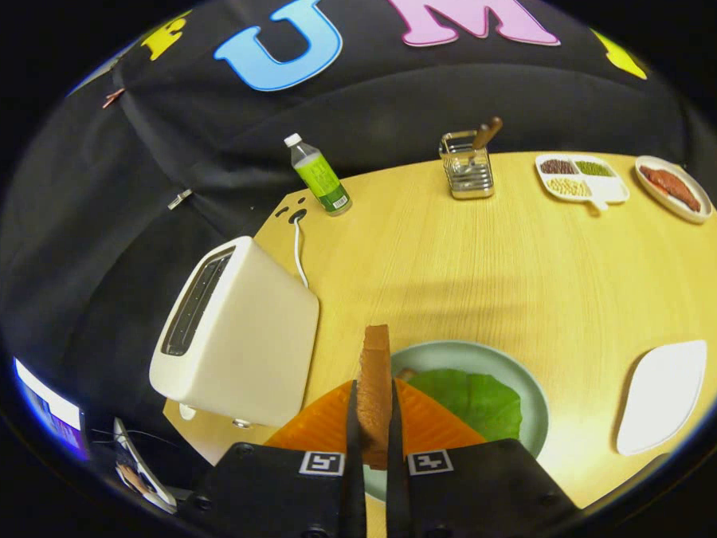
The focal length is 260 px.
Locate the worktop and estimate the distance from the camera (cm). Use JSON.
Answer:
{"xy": [498, 261], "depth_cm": 30.0}

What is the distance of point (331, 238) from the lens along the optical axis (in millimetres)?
499

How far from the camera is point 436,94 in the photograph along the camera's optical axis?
1.399ft

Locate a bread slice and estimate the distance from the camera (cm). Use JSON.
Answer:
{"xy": [375, 385], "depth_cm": 11.5}

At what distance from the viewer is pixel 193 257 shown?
85.8 cm

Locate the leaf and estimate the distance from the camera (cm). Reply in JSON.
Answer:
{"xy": [478, 401], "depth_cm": 16.9}

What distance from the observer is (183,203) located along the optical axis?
0.84 m

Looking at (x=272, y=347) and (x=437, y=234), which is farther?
(x=437, y=234)

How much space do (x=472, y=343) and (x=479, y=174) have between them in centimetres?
30.4

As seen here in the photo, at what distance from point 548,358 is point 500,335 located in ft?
0.20

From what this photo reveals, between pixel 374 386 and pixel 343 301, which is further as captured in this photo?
pixel 343 301

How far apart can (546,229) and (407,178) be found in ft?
1.10

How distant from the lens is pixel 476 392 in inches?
6.94

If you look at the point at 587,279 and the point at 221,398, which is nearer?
the point at 221,398

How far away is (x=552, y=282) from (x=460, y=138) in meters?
0.32

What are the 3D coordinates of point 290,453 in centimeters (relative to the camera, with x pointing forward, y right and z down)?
(6.3, -2.4, 6.9)

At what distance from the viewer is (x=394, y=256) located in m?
0.39

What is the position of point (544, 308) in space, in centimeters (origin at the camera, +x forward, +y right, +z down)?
(23.0, 20.2, 4.7)

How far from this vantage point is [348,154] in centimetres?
64.3

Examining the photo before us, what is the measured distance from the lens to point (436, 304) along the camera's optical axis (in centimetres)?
30.1
